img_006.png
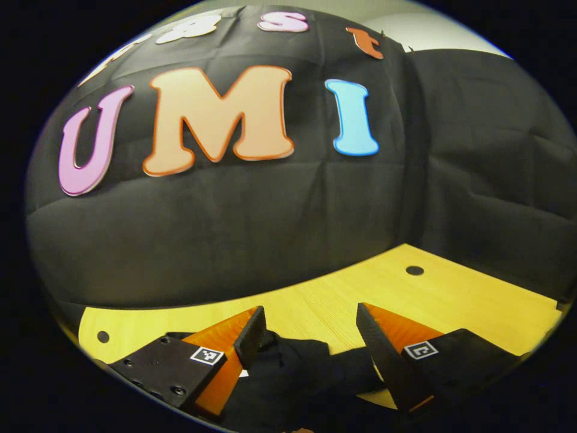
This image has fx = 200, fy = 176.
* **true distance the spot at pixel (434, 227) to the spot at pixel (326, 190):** 48.6 centimetres
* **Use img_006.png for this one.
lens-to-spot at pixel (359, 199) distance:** 51.2 centimetres
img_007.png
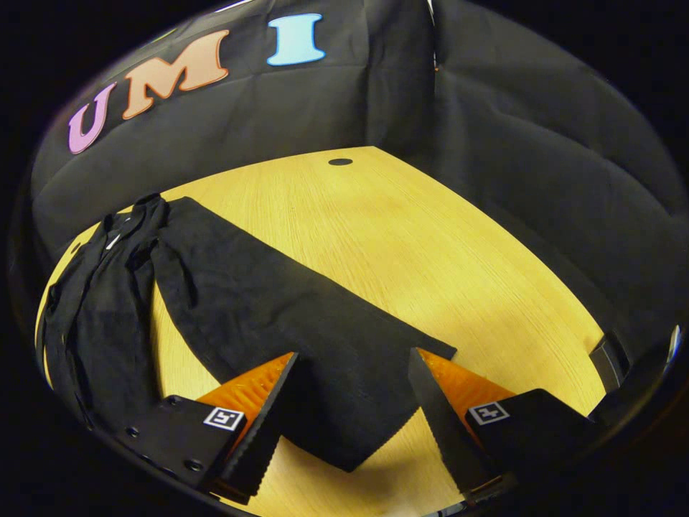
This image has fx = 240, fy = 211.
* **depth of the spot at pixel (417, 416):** 10.6 centimetres
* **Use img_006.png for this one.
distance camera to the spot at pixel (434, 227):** 56.6 centimetres
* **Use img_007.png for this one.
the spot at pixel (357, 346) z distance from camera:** 15.0 centimetres
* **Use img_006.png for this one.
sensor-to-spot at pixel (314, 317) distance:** 33.3 centimetres
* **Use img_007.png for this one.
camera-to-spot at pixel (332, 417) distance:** 10.9 centimetres
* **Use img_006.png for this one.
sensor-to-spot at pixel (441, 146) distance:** 46.6 centimetres
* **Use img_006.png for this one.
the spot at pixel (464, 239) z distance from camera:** 45.7 centimetres
